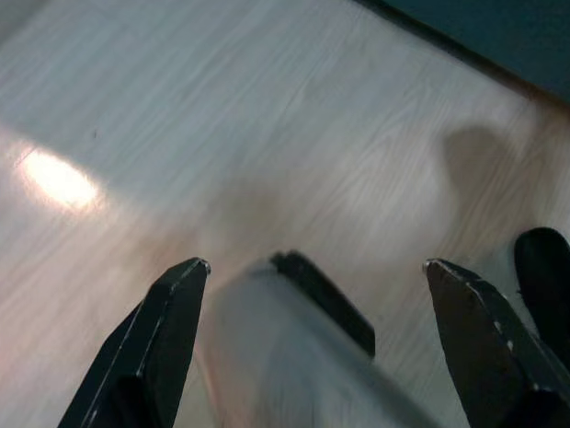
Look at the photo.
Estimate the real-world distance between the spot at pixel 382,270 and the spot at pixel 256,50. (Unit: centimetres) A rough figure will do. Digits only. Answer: 37
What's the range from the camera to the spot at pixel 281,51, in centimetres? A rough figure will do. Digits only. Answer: 56
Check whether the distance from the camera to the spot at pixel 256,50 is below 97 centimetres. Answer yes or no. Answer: yes
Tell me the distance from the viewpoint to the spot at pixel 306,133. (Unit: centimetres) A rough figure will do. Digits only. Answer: 53
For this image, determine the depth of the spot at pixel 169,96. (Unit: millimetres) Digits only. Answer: 544
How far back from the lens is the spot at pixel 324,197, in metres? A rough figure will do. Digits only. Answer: 0.51
